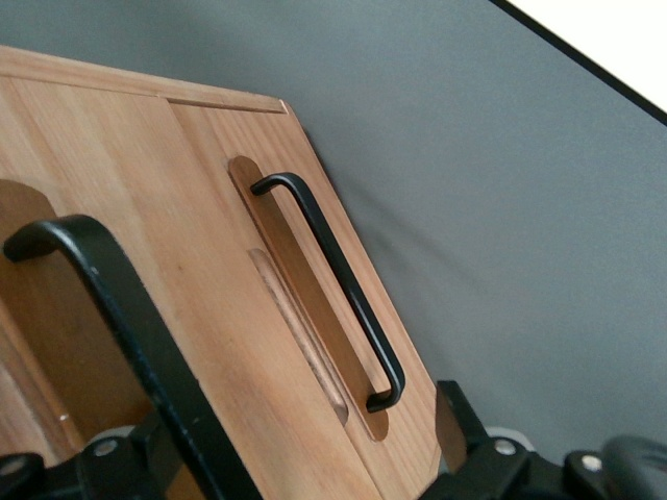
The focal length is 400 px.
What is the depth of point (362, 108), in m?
0.35
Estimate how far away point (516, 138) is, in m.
0.31
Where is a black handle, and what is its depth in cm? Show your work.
Location: (102, 266)
Endpoints: (38, 221), (247, 472)
Span in pixels = √((247 − 38)² + (472 − 221)²) = 327 px
True span ≈ 8.1 cm
Distance = focal length × true span ÷ span in pixels = 400 × 8.1 ÷ 327 = 9.9 cm
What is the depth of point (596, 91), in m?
0.28
